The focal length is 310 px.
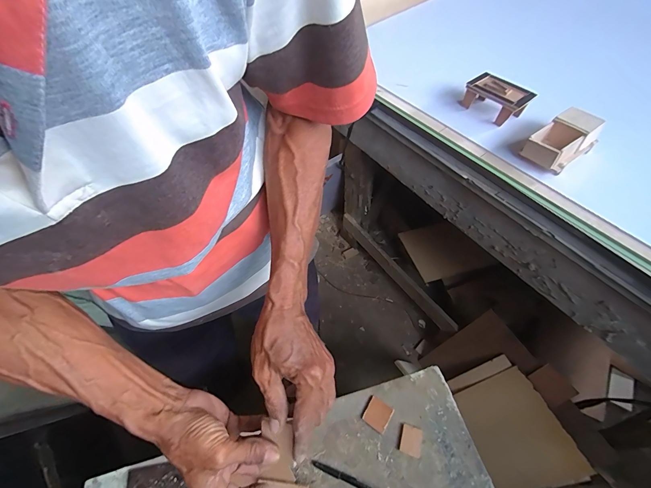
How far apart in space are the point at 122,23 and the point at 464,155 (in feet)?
1.91

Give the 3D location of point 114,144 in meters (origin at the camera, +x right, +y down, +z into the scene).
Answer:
(-0.113, -0.053, 0.169)

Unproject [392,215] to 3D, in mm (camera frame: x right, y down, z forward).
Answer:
(284, -120, 1332)

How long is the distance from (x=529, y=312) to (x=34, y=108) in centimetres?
126.0

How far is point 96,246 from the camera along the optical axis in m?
0.22

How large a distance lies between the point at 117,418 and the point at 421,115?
0.67 m

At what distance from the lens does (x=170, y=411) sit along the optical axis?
29.4 cm

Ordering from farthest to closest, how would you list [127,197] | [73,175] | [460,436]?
[460,436]
[127,197]
[73,175]

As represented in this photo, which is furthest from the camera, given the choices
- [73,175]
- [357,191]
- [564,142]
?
[357,191]

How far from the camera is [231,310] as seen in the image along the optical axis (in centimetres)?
46.8

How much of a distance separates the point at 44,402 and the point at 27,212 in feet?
2.61

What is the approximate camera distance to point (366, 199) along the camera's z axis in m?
1.11

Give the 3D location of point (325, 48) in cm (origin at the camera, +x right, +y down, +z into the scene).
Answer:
(0.0, -14.1, 22.6)

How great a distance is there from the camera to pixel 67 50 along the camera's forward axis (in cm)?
12.7

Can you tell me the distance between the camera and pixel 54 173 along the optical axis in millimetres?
166

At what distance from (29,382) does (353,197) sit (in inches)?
38.24

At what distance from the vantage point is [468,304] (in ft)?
3.68

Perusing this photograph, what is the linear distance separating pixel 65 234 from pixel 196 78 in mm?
126

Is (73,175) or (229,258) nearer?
(73,175)

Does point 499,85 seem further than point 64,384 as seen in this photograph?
Yes

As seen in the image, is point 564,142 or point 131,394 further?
point 564,142

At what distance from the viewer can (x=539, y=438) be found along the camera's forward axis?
783mm

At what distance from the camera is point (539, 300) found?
1042 mm
